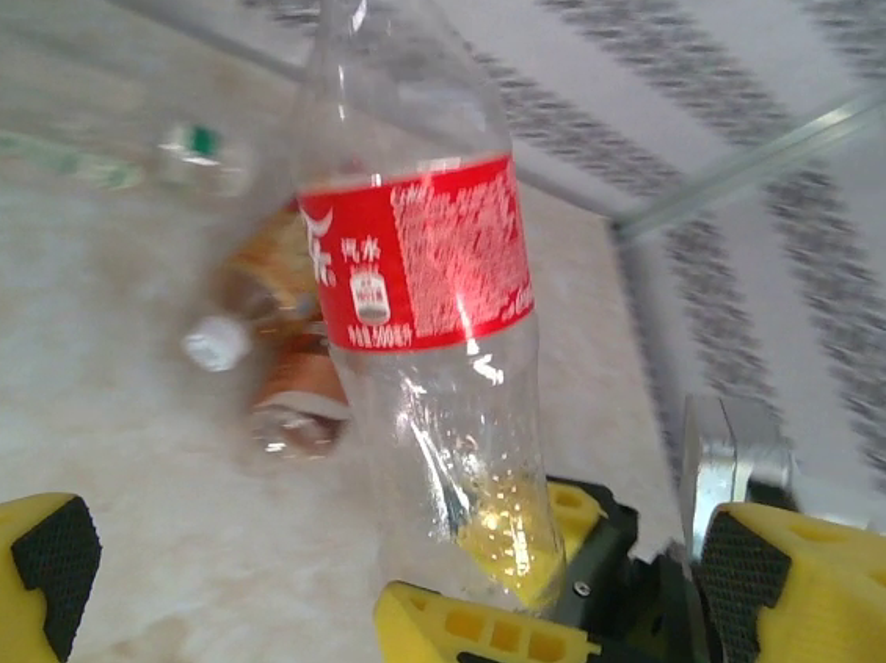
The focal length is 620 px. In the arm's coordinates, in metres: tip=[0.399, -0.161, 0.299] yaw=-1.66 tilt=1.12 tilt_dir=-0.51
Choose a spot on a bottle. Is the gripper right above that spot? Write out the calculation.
Bottle: at (400, 141)
Where the gripper would land: (1, 602)
Gap right in the picture ≈ 0.011 m
Gap up in the picture ≈ 0.096 m
Picture right, in the arm's axes = (cos(yaw), sin(yaw)) = (cos(-1.66), sin(-1.66)) = (-0.089, -0.996)
Picture up, in the arm's axes = (-sin(yaw), cos(yaw)) = (0.996, -0.089)
Move = gap right * picture right + gap up * picture up = 0.011 * (-0.089, -0.996) + 0.096 * (0.996, -0.089) = (0.095, -0.019) m
Goal = tip + move = (0.399, -0.161) + (0.095, -0.019) = (0.494, -0.180) m
Length of the move = sqrt(0.095^2 + (-0.019)^2) = 0.097 m
Lined up (within 0.02 m)? 0.097 >= 0.02, so no
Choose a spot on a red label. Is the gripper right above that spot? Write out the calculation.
Red label: at (419, 259)
Where the gripper would land: (1, 602)
Gap right in the picture ≈ 0.026 m
Gap up in the picture ≈ 0.072 m
Picture right, in the arm's axes = (cos(yaw), sin(yaw)) = (cos(-1.66), sin(-1.66)) = (-0.089, -0.996)
Picture up, in the arm's axes = (-sin(yaw), cos(yaw)) = (0.996, -0.089)
Move = gap right * picture right + gap up * picture up = 0.026 * (-0.089, -0.996) + 0.072 * (0.996, -0.089) = (0.069, -0.032) m
Goal = tip + move = (0.399, -0.161) + (0.069, -0.032) = (0.468, -0.193) m
Length of the move = sqrt(0.069^2 + (-0.032)^2) = 0.076 m
Lined up (within 0.02 m)? 0.076 >= 0.02, so no
